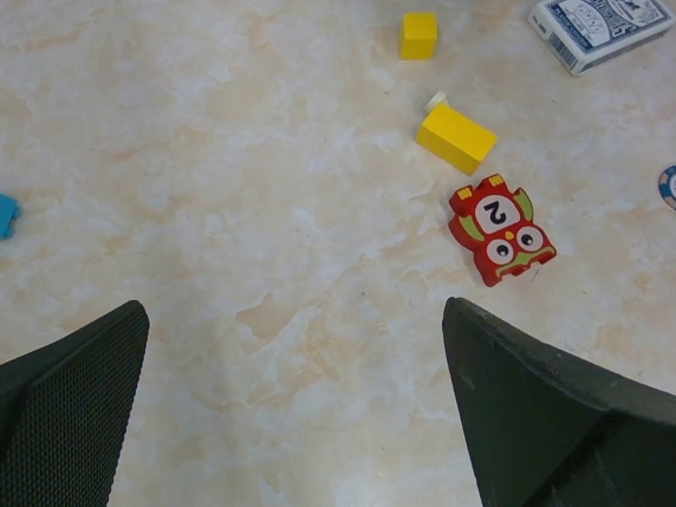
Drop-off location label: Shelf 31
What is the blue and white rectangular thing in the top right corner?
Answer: It looks like a box of playing cards.
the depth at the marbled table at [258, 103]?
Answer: 40.1 cm.
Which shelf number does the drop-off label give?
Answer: The label gives shelf 31.
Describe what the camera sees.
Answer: Two dark gripper fingers reach in from the bottom corners over a beige, marbled surface. A few small items are scattered across it, including yellow blocks, a red owl-shaped piece and a blue and white card box. Part of a light blue object shows at the left edge, and part of a round blue and white item shows at the right edge.
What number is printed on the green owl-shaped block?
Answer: The owl-shaped block is mainly red rather than green, and the number on it is 2.
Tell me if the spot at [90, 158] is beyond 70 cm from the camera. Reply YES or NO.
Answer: NO.
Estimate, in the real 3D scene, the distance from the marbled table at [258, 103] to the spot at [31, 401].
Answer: 35.2 cm.
